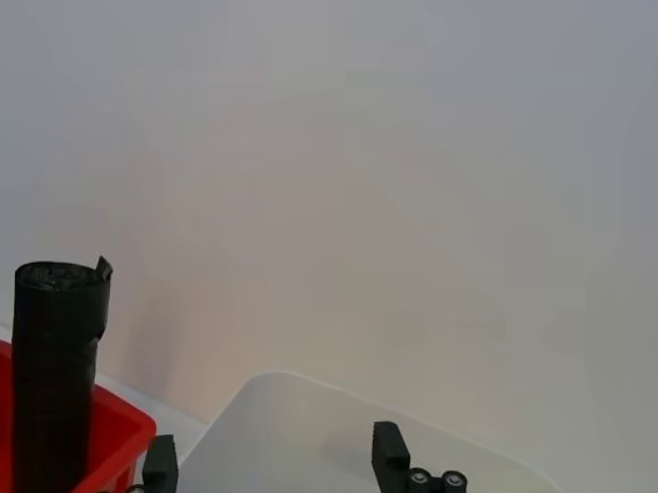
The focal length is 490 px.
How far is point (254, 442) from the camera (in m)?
0.315
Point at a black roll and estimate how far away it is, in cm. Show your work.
Position in the image: (60, 297)
Edge pixels: (14, 381), (93, 385)
Size in the image = √((93 − 14)² + (385 − 381)²) = 79 px
Actual size ≈ 4.4 cm
Depth = focal length × actual size / size in the image = 490 × 4.4 / 79 = 27.3 cm
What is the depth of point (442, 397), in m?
0.347
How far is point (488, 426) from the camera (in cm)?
34.1
